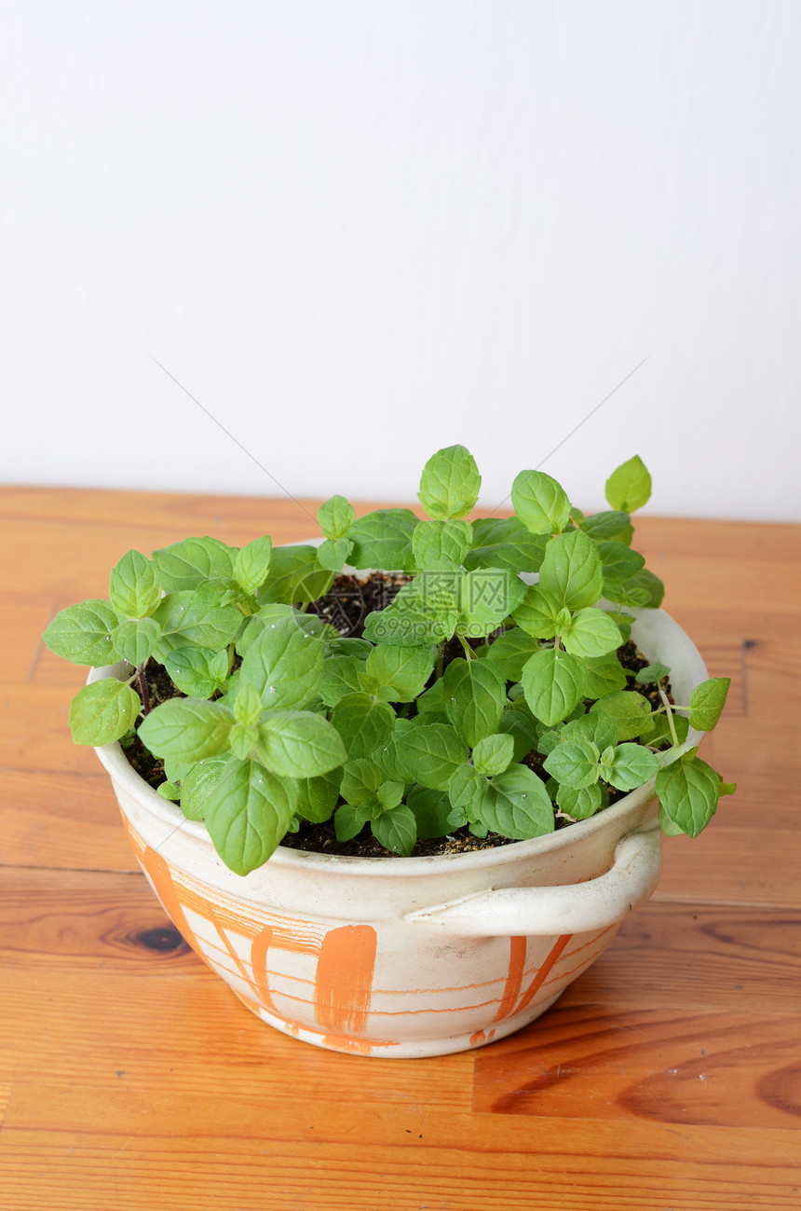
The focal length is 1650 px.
need width of the green mint leaf located at (248, 814)
a. 0.106 m
b. 0.037 m
c. 0.063 m
d. 0.180 m

b. 0.037 m

At what distance from the camera does the bowl handle appear?
a. 1.134 m
b. 0.569 m
c. 0.803 m

b. 0.569 m

Measure the bowl handle for me, longest side.
a. 0.053 m
b. 0.090 m
c. 0.154 m

b. 0.090 m

